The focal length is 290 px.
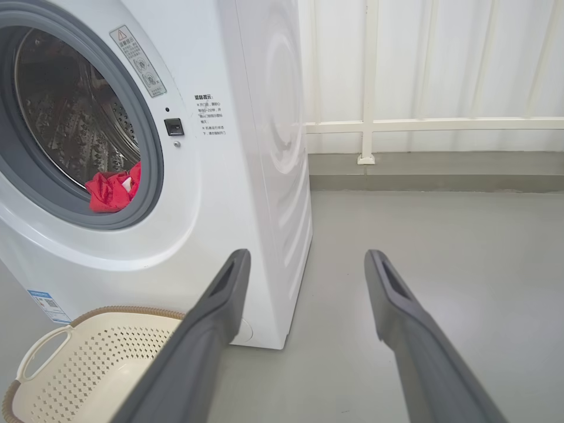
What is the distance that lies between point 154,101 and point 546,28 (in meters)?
1.368

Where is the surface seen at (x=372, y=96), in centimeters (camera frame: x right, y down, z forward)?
(37.3, -47.2, 120.6)

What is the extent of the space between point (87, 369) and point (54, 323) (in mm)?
289

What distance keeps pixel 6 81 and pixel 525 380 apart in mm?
1076

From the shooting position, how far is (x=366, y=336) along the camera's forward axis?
62.2 cm

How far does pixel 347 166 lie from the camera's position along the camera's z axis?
1.325m

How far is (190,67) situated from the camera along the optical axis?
34.3 centimetres

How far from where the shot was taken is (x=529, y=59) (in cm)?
104.5

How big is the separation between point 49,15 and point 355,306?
75.0cm

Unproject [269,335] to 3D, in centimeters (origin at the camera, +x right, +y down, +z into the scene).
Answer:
(-2.6, 25.1, 56.9)

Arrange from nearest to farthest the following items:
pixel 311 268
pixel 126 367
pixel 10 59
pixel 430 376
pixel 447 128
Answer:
pixel 430 376
pixel 10 59
pixel 126 367
pixel 311 268
pixel 447 128

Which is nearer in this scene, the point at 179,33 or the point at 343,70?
the point at 179,33

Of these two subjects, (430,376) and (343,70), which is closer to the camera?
(430,376)

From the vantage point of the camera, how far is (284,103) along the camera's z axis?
1.855 feet

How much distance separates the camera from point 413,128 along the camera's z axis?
1.237m

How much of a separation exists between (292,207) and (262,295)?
0.222 metres

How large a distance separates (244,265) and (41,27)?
1.541 feet

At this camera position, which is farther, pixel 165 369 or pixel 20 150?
pixel 20 150

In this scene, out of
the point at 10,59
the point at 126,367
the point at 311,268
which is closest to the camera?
the point at 10,59

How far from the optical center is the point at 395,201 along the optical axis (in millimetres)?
1141

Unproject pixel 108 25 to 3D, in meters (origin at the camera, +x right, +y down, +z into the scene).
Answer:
(-0.206, -0.220, 0.361)

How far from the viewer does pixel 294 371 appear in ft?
1.873

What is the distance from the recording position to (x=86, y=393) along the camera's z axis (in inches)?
22.25
